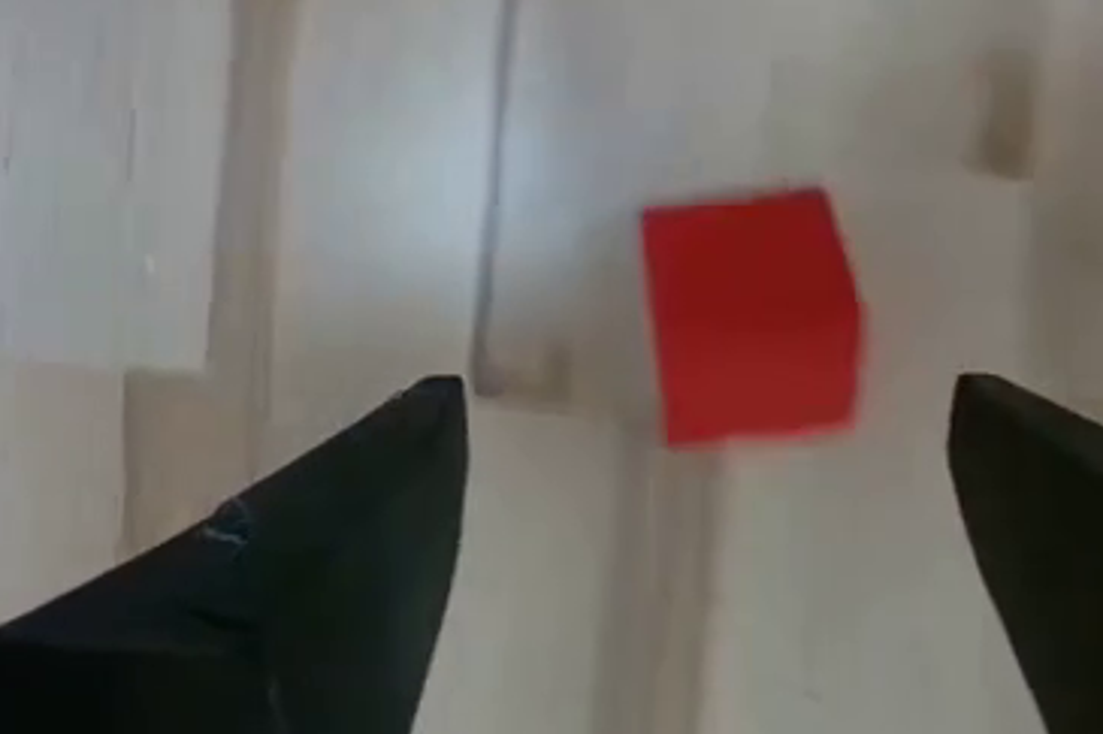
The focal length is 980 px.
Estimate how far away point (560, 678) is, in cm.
15.8
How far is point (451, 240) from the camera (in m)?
0.16
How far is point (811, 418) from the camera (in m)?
0.15
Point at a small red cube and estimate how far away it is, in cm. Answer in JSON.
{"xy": [747, 315], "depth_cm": 14.9}
